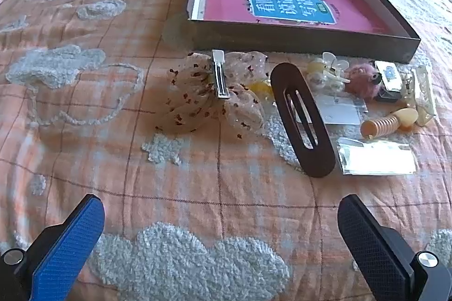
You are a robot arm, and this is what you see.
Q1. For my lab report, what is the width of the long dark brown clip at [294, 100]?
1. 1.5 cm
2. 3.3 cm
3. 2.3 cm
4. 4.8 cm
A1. 2

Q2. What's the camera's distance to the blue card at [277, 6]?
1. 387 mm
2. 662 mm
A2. 1

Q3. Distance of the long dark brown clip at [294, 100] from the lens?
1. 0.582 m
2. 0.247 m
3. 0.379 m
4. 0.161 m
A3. 2

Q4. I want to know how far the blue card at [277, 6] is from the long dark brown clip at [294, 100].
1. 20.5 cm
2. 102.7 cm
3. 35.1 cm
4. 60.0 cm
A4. 1

